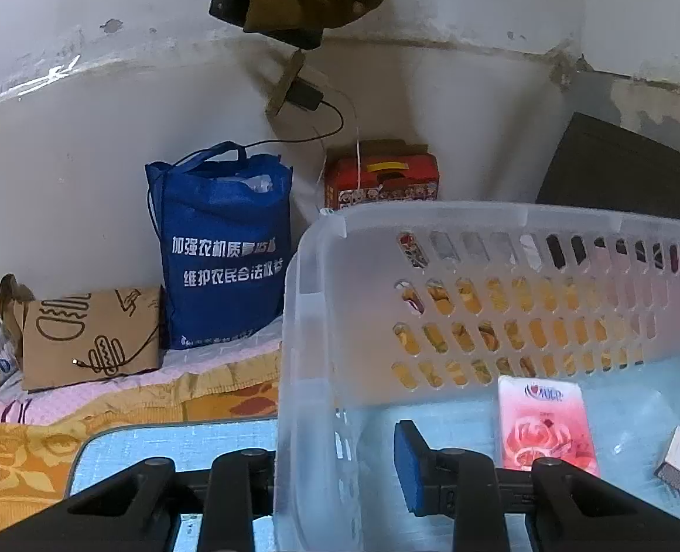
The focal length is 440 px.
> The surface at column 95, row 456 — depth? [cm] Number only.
22
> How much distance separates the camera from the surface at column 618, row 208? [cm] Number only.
96
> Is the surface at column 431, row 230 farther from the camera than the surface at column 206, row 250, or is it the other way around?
surface at column 206, row 250
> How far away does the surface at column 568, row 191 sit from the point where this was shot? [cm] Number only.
110
